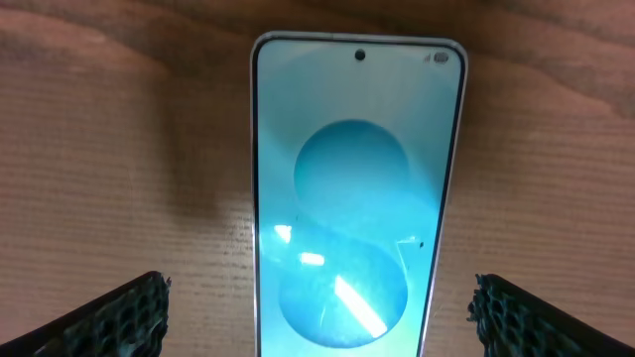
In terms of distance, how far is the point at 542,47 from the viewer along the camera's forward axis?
0.359ft

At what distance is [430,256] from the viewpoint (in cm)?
12.2

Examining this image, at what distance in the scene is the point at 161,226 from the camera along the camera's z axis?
126 millimetres

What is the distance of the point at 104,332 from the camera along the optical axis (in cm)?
6.9

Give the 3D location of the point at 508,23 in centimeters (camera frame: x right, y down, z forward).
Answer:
(6.3, -5.2, 10.7)

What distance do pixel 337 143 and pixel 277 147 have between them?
2.0 cm

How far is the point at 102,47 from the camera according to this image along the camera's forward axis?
10.7 centimetres

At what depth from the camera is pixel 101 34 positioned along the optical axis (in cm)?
10.6

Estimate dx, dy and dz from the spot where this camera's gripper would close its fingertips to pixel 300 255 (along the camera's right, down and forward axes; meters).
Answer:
(-0.006, -0.005, 0.026)

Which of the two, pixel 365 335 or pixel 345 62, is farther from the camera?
pixel 365 335

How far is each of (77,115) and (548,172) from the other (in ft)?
0.573

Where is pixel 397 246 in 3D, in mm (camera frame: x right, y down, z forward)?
(29, 25, 120)

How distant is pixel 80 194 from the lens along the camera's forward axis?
0.121 metres

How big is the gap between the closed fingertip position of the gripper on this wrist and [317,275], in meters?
0.028

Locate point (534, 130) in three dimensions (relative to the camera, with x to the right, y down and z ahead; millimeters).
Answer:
(79, -18, 118)

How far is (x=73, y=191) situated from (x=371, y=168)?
0.367ft

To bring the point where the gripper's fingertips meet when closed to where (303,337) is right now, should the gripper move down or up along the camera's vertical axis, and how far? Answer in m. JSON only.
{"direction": "down", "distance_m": 0.032}

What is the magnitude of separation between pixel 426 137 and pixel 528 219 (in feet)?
0.195

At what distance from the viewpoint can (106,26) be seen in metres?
0.105

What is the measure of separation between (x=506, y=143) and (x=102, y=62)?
0.478ft

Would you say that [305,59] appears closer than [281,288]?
Yes

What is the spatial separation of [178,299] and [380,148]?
0.104 meters

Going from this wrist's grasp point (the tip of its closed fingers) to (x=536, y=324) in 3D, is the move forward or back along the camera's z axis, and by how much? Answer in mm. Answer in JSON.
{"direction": "back", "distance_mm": 21}

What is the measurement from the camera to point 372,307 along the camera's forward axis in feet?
0.417
